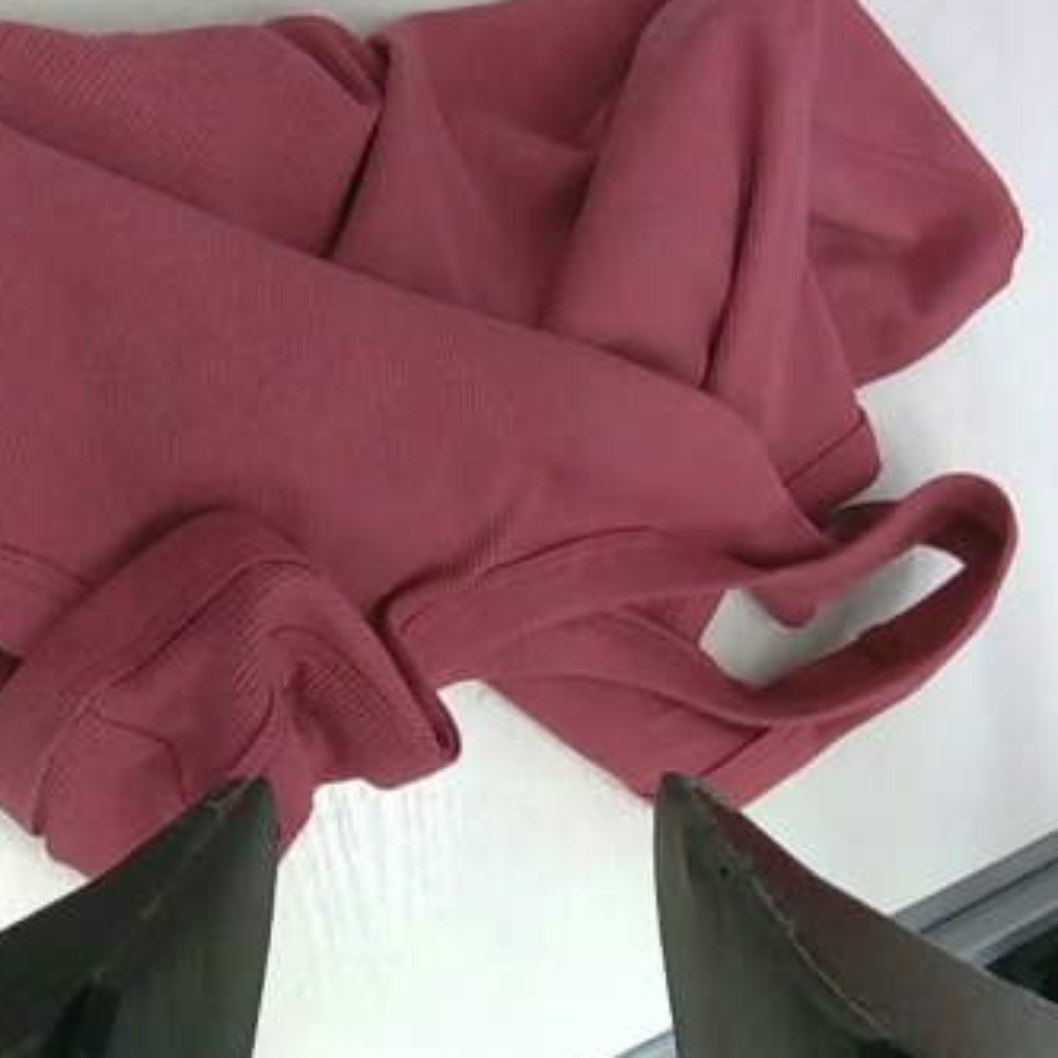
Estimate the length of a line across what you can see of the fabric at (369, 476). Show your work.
Actual size: about 17.1 cm
Opposite edges: (318, 20), (403, 781)
Size in the image = sqrt((403 - 318)^2 + (781 - 20)^2) = 766 px
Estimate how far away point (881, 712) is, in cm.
39.6
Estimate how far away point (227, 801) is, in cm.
13.2
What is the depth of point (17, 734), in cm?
25.2
